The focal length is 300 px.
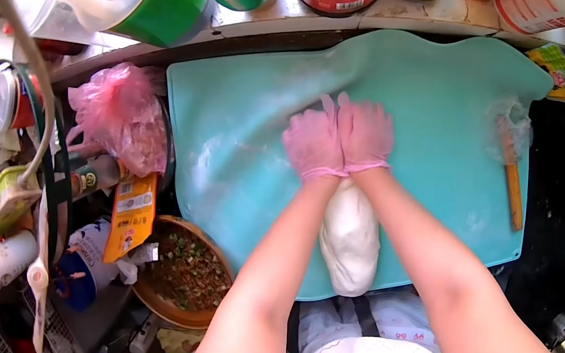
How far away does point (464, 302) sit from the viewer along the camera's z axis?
25.7cm

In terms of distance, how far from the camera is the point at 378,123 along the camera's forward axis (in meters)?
0.437

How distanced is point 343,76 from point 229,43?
0.618ft

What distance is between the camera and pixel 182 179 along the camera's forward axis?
542 millimetres

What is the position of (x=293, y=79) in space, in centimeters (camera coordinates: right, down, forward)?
(1.3, -15.3, 45.8)

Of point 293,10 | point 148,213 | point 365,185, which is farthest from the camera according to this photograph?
point 148,213

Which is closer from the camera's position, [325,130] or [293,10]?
[293,10]

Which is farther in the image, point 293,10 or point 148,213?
point 148,213

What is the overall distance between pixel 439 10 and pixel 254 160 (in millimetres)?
374

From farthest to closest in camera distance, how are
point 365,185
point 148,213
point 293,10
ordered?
point 148,213, point 365,185, point 293,10

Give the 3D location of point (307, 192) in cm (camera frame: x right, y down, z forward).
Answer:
(3.5, 2.3, 42.1)

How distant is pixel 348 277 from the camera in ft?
1.624

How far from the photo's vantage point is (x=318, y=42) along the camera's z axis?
0.428 meters

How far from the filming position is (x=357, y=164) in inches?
17.00

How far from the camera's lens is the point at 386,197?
0.383 metres

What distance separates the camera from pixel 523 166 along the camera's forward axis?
44.9 cm

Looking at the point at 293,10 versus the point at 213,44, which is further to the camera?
the point at 213,44

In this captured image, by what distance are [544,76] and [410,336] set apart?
1.744 feet

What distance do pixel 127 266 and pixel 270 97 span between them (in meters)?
0.343

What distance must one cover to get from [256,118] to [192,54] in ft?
0.521

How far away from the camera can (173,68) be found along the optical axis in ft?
1.586

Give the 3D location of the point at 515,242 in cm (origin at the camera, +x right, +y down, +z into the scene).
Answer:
(49.2, 14.8, 49.0)

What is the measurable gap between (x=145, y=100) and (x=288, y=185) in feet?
0.948
